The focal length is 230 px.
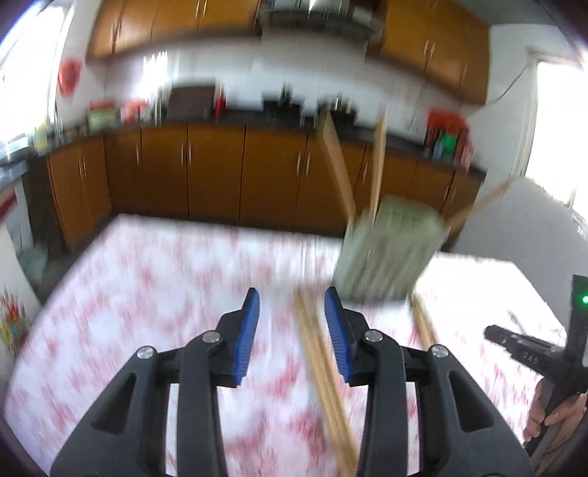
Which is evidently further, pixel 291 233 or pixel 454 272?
pixel 291 233

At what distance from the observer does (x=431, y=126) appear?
1.534 metres

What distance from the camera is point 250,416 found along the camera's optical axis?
0.528 ft

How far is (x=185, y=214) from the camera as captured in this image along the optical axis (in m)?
1.464

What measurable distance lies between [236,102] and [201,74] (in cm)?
41.9

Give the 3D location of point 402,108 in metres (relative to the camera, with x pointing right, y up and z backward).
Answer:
(0.964, 1.146, -1.564)

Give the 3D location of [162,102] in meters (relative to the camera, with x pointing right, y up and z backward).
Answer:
(-1.085, 1.144, -1.401)

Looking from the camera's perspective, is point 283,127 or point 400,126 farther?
point 400,126

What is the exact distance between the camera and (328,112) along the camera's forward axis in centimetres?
127.7

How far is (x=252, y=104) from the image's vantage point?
155.6cm

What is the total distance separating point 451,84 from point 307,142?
1.339m

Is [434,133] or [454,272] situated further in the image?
[434,133]

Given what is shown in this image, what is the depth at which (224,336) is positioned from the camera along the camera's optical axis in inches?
3.20

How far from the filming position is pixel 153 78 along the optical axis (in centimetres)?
132.6

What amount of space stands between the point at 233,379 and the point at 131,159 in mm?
1698

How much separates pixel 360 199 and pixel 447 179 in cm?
72.4

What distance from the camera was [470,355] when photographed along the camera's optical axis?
0.233 m

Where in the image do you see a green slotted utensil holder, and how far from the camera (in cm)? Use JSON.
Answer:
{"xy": [389, 249], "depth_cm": 24.7}
